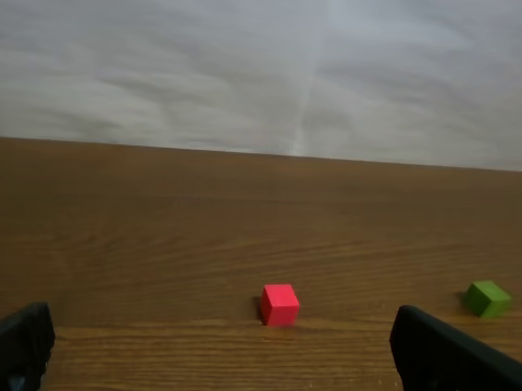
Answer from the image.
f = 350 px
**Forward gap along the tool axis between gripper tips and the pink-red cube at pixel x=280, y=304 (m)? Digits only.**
0.167

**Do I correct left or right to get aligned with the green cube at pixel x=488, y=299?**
right

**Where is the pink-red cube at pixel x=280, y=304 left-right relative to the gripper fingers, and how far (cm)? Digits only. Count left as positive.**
-4.4

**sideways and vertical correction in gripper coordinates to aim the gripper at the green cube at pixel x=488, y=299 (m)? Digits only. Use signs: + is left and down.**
(-0.262, 0.177)

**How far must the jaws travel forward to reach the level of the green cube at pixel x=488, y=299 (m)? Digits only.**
0.217

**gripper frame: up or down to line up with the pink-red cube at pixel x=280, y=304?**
down

